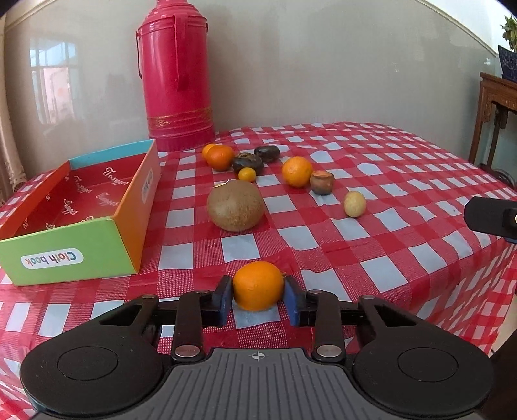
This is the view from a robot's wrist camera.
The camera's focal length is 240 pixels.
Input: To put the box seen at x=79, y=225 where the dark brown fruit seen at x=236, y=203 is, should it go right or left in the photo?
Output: right
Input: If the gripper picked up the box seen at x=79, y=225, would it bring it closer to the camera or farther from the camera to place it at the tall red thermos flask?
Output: farther
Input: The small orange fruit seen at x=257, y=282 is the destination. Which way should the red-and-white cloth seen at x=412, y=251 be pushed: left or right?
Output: left
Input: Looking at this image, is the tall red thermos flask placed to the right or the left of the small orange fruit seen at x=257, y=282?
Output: left
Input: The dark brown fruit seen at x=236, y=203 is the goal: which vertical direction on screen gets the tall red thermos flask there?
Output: down
